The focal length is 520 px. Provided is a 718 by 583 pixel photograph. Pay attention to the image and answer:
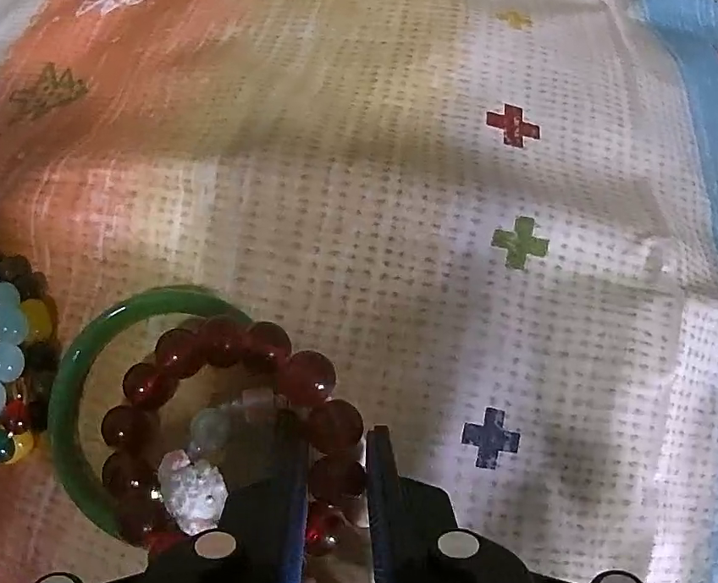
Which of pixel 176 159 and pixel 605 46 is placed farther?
pixel 605 46

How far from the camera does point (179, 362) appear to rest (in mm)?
130

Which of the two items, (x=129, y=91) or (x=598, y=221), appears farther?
(x=129, y=91)

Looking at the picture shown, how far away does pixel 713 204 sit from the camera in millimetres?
166

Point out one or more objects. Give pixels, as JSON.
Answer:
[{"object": "green jade bangle", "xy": [72, 380]}, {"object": "dark red bead bracelet", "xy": [212, 354]}]

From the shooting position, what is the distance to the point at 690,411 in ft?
0.427

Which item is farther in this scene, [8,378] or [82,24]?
[82,24]

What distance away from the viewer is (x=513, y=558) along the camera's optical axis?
0.072 metres

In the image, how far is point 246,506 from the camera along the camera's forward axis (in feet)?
0.281

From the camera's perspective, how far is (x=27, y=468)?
0.409 feet

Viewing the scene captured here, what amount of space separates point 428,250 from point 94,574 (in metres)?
0.132

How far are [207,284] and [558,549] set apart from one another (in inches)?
4.83

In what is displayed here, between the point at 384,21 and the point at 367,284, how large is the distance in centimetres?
12.0

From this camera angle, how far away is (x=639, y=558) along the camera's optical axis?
0.376 feet

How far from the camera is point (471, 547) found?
0.075 m

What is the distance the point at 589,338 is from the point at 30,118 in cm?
21.9

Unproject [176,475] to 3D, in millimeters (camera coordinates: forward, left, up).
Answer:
(114, 44, -44)

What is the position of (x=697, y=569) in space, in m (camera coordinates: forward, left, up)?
(0.114, -0.102, -0.080)
